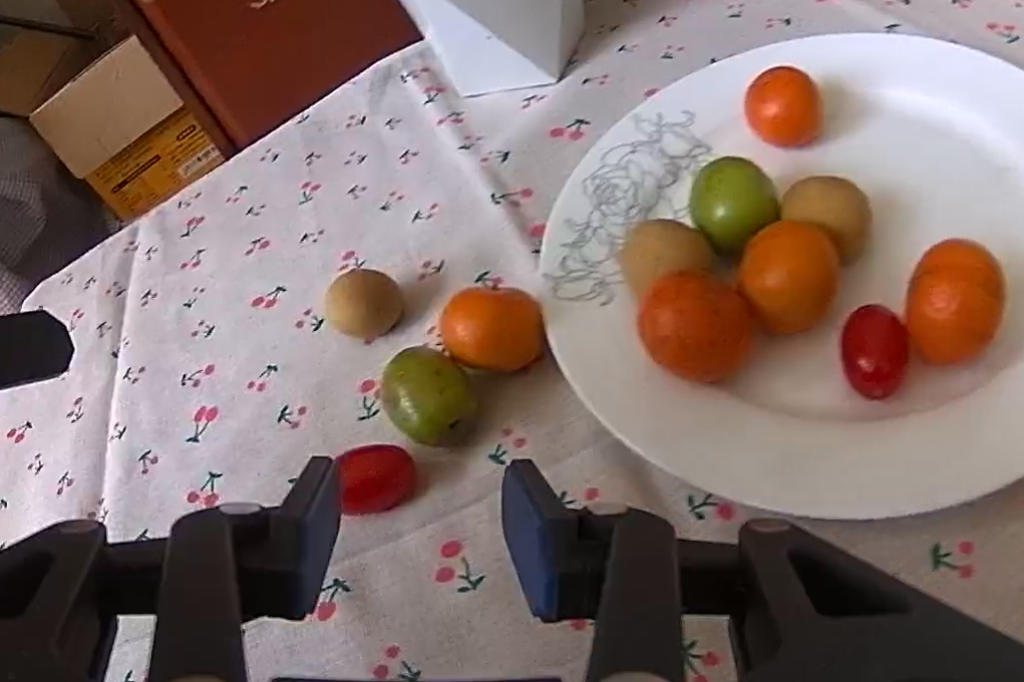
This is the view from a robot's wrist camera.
### If you nudge a selection box from the small red tomato seen at 873,334 to the green fruit seen at 426,397 on this image using arrow keys, do you press left or right?
left

### Sweeping a sheet leftward across the whole view, which ends up covered last: the green fruit seen at 426,397 or the small red tomato seen at 873,334?
the green fruit

### Cutting the print down the middle and keeping only the left piece, would you still have most of the white plate seen at 956,143?
no

### Going by the picture, should the white plate seen at 956,143 be shifted right or left to make it more off-centre?
right

